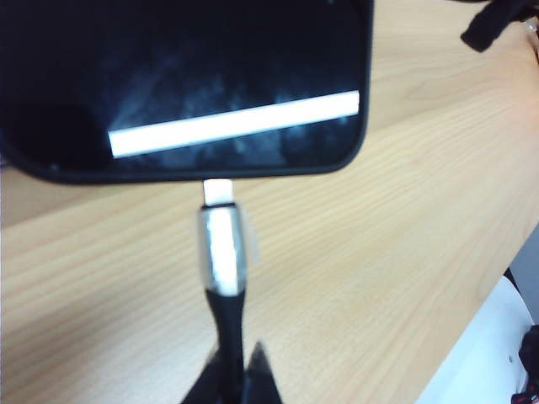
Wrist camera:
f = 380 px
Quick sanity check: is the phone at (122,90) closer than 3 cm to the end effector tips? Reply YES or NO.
NO

